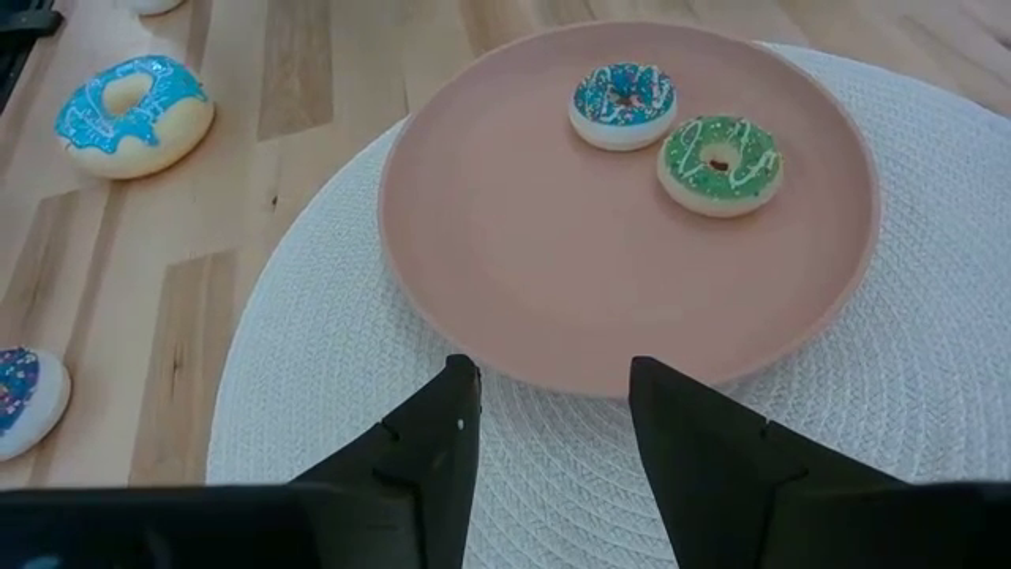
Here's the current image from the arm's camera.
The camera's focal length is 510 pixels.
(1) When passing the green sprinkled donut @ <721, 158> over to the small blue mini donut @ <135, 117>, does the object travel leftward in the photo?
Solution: yes
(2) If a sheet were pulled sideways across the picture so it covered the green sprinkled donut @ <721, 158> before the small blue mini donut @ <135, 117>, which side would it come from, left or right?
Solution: right
